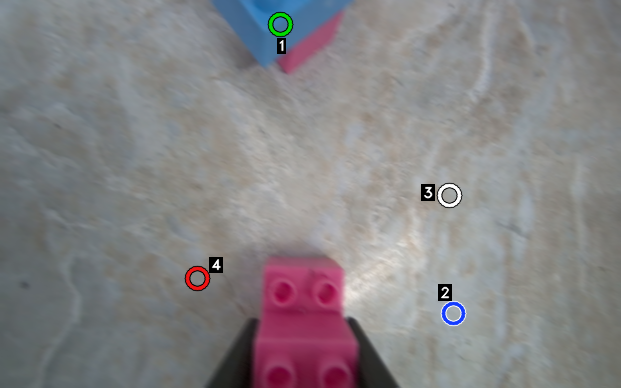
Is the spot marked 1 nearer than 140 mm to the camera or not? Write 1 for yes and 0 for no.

1

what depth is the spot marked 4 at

About 101 mm

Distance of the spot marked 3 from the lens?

About 129 mm

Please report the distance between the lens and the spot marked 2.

About 125 mm

